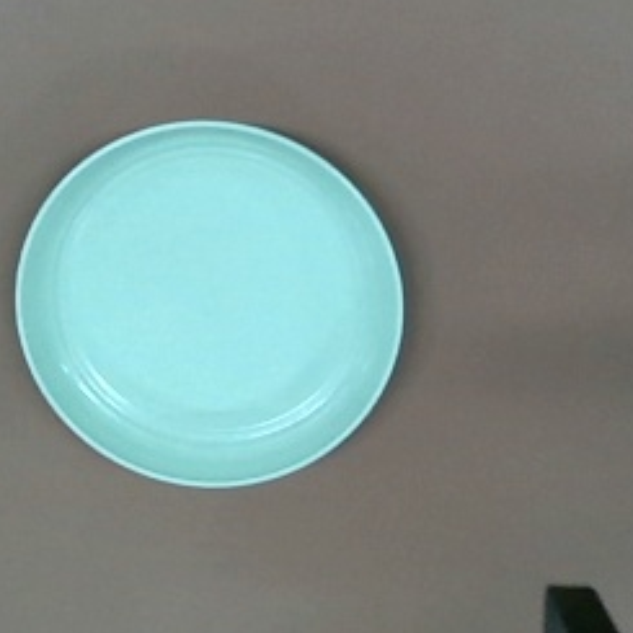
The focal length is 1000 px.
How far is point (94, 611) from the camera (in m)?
0.59
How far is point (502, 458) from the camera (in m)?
0.56
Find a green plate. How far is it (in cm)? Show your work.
Location: (213, 300)
Edges: (16, 304), (404, 304)
Apparent size = 404 - 16 = 388 px
True size ≈ 19.9 cm
Distance from the camera = focal length · true size / apparent size = 1000 · 19.9 / 388 = 51.3 cm
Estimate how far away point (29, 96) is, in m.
0.51
